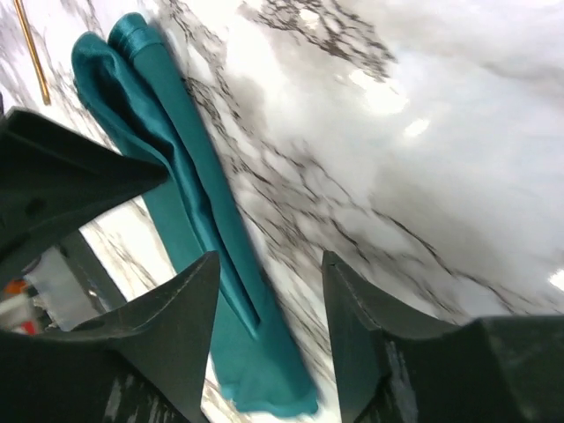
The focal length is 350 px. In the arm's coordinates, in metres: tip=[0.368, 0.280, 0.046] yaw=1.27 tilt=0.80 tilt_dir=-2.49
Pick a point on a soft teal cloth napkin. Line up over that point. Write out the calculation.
Soft teal cloth napkin: at (128, 81)
Where the gripper would land: (306, 235)
Offset right in the picture ≈ -0.099 m
Offset up in the picture ≈ 0.068 m
Picture right, in the arm's axes = (cos(yaw), sin(yaw)) = (cos(1.27), sin(1.27)) = (0.296, 0.955)
Picture up, in the arm's axes = (-sin(yaw), cos(yaw)) = (-0.955, 0.296)
Move = offset right · picture right + offset up · picture up = -0.099 · (0.296, 0.955) + 0.068 · (-0.955, 0.296) = (-0.094, -0.074) m
New position = tip + move = (0.368, 0.280) + (-0.094, -0.074) = (0.274, 0.206) m
Distance to move = √((-0.094)² + (-0.074)²) = 0.120 m
Lined up before the move (within 0.02 m)? 0.120 ≥ 0.02, so no
